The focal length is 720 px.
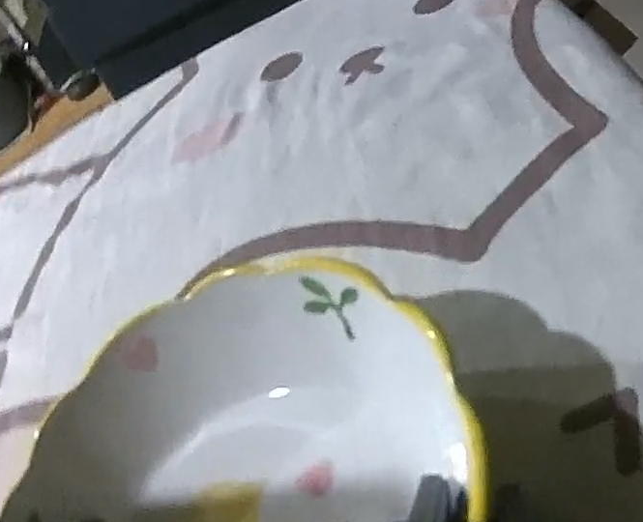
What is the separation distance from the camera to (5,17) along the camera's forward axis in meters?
2.047

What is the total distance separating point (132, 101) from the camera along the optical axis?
486mm

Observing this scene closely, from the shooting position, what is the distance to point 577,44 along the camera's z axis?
1.022ft

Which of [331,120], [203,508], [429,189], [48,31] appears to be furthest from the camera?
[48,31]

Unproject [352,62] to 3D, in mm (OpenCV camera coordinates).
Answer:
(14, -106, 377)

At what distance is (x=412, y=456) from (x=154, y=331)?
8.9cm

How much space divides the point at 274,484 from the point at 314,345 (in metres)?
0.041

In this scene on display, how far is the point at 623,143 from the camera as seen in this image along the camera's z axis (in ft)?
0.838

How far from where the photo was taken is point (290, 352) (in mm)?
207

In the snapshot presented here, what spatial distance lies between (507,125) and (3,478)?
271mm

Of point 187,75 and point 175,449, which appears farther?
point 187,75

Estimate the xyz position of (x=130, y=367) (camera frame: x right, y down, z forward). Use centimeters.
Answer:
(-6.0, 3.2, 21.8)

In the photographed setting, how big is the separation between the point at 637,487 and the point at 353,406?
80 mm

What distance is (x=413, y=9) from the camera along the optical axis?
395mm

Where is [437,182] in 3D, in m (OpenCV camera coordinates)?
(0.045, -0.032, 0.284)

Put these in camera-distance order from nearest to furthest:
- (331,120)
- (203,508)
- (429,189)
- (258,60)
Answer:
1. (203,508)
2. (429,189)
3. (331,120)
4. (258,60)

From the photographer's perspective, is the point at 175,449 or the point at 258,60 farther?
the point at 258,60

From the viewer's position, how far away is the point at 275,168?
33.8 cm

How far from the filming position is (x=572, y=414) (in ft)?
0.627

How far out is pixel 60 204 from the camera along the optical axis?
0.437 meters

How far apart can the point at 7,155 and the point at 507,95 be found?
2.121 meters

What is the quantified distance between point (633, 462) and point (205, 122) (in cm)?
30.6

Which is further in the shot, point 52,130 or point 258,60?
point 52,130
